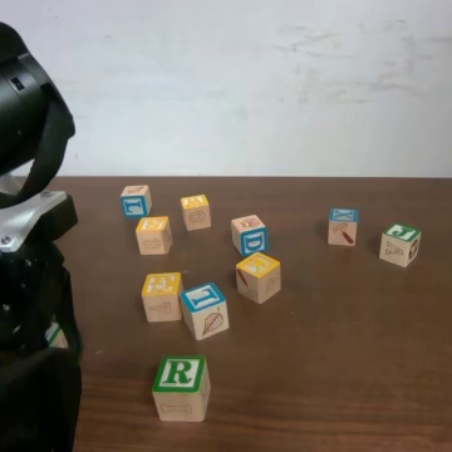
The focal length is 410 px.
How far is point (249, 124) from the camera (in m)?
0.60
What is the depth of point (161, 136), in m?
0.61
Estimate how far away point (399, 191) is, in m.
0.58
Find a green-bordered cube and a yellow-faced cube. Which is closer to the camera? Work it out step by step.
Green-bordered cube: pixel (182, 376), depth ≈ 26.6 cm
Yellow-faced cube: pixel (258, 270), depth ≈ 36.8 cm
Depths: 26.6 < 36.8
Closer to the camera: green-bordered cube
